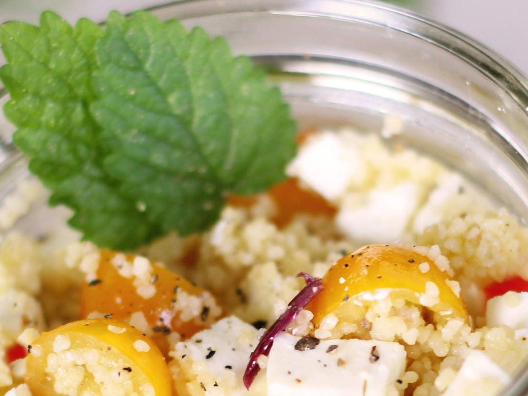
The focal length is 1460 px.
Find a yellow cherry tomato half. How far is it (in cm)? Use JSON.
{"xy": [387, 282], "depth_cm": 18.3}
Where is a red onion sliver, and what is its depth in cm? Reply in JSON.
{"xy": [280, 325], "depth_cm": 19.0}
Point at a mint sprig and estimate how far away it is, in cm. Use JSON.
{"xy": [143, 123], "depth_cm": 21.9}
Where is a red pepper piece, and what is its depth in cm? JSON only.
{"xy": [522, 284], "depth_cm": 20.1}
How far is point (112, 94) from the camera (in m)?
0.215
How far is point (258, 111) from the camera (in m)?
0.225
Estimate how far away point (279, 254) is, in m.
0.212
